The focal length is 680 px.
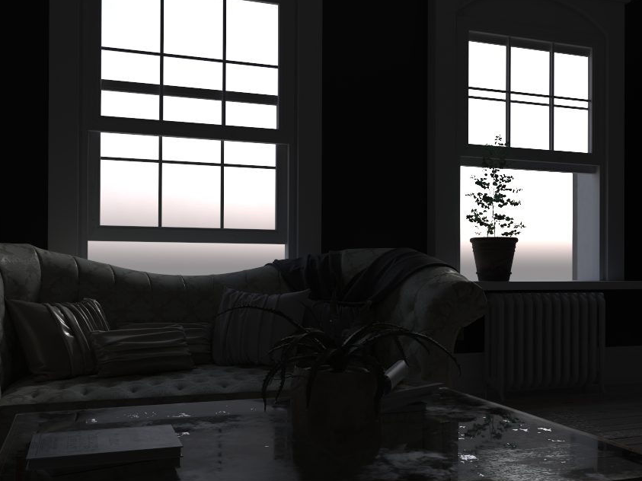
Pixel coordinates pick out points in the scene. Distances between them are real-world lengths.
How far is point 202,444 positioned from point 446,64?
431cm

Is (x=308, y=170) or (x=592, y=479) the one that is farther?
(x=308, y=170)

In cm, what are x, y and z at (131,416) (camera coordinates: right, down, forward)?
(-55, 51, 194)

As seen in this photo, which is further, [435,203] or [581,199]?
[581,199]

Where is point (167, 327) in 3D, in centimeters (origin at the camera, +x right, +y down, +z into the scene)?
(-83, 47, 366)

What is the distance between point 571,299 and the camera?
5.38 m

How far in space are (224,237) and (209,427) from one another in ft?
9.89

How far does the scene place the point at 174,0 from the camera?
15.4 ft

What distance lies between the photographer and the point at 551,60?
5.70 m

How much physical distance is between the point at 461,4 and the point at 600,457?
178 inches

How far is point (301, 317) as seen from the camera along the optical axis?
3881 mm

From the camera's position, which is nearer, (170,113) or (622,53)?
(170,113)

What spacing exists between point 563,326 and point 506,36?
2.39 metres

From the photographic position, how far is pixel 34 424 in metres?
1.84

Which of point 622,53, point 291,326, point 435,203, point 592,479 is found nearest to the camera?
point 592,479

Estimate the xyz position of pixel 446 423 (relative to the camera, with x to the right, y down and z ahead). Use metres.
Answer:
(0.35, 0.51, 1.87)

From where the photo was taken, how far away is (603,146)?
5.84 m

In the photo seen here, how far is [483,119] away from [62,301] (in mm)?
3493

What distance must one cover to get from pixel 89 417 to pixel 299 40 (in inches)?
142

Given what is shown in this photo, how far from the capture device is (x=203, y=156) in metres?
4.76

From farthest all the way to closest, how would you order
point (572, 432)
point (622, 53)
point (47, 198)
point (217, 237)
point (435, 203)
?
point (622, 53)
point (435, 203)
point (217, 237)
point (47, 198)
point (572, 432)

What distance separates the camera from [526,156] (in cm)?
556

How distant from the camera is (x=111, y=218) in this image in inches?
179
